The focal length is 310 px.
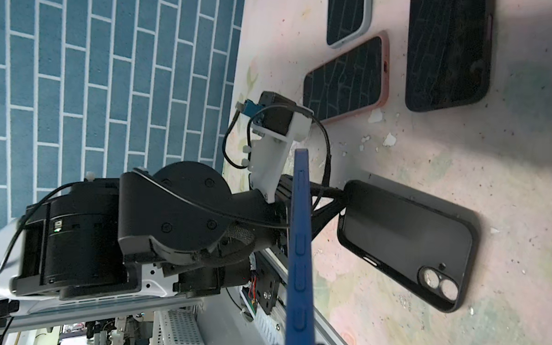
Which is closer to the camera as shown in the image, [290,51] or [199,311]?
[290,51]

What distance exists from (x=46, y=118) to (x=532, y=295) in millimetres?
802

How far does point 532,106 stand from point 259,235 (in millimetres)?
220

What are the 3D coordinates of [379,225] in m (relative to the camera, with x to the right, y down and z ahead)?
(0.110, 0.053, 0.321)

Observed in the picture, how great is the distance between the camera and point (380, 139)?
33.3 cm

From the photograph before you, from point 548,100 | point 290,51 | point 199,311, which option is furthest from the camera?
point 199,311

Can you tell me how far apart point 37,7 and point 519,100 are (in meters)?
0.768

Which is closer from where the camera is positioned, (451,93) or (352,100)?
(451,93)

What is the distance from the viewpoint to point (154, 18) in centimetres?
70.0

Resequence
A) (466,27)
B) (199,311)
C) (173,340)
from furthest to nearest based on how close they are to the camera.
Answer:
(199,311) → (173,340) → (466,27)

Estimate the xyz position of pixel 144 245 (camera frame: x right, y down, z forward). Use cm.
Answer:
(-7.3, 3.9, 17.9)

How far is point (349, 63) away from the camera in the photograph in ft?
1.208

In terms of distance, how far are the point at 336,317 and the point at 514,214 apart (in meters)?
0.234

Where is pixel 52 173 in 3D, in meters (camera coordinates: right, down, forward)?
(-0.468, 0.003, 0.686)

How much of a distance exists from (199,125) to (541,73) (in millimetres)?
699

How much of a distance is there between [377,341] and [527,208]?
193 millimetres

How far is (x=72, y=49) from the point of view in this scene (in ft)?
2.138

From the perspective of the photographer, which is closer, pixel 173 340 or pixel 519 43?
pixel 519 43

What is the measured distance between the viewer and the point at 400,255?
298 mm

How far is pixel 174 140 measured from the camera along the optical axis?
2.562ft

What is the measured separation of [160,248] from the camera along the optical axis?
179 millimetres

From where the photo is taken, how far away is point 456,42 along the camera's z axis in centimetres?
25.6

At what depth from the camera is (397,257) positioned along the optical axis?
300 millimetres
